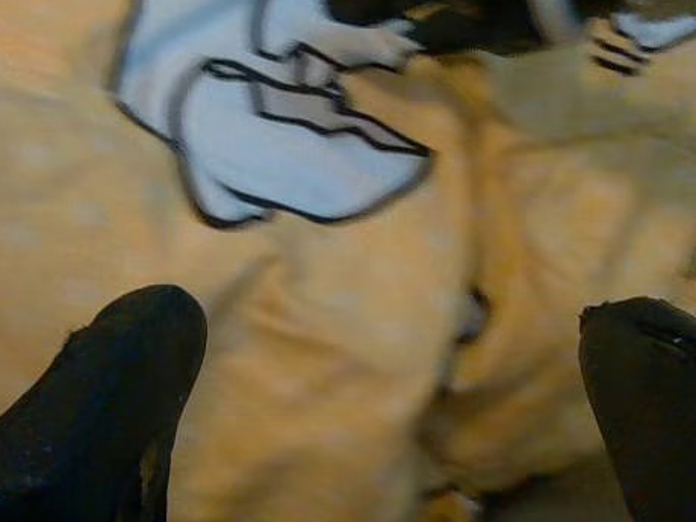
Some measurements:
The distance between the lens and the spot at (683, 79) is 14 inches.
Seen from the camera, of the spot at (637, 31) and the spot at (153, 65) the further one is the spot at (637, 31).
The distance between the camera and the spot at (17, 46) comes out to 11 inches.
